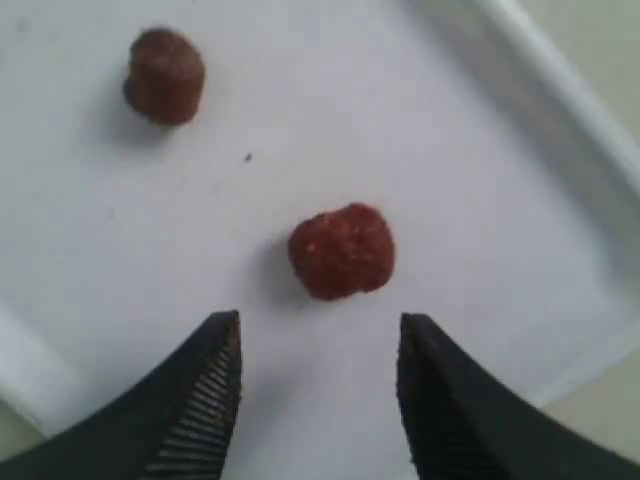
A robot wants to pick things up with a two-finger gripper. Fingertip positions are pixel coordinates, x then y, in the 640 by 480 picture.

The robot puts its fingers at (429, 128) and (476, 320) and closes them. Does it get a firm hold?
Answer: No

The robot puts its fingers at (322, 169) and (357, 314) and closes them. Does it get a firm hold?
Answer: Yes

